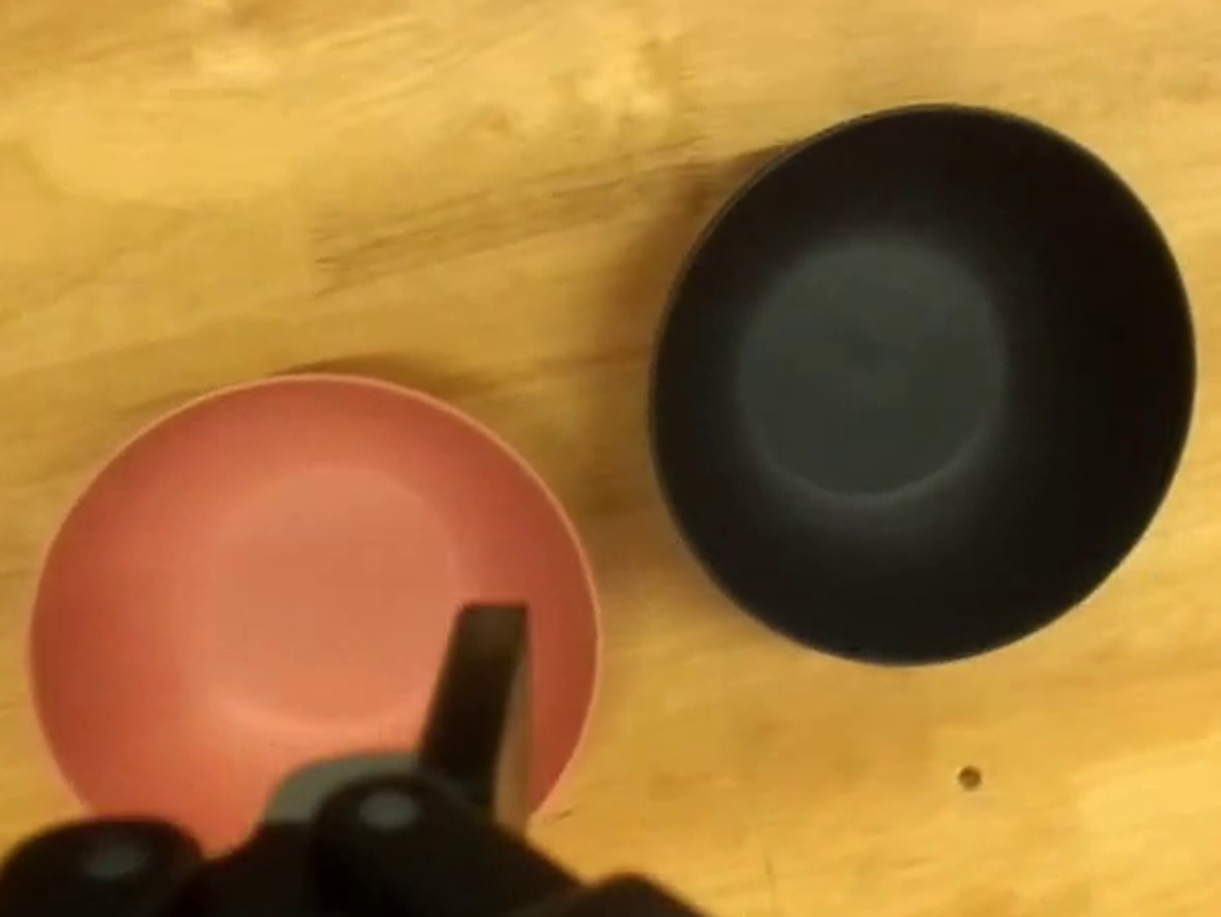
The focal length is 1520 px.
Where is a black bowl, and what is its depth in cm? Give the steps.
Location: (926, 352)
Edge pixels: (833, 654), (1013, 115)
Apparent span = √((1013 - 833)² + (654 - 115)²) = 568 px
True span ≈ 17.5 cm
Depth = focal length · true span / apparent span = 1520 · 17.5 / 568 = 46.8 cm
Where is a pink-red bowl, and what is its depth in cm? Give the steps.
Location: (309, 514)
Edge pixels: (29, 645), (586, 565)
Apparent span = √((586 - 29)² + (645 - 565)²) = 563 px
True span ≈ 17.7 cm
Depth = focal length · true span / apparent span = 1520 · 17.7 / 563 = 47.8 cm
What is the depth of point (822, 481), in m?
0.523
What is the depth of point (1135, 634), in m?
0.552
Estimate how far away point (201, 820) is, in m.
0.520
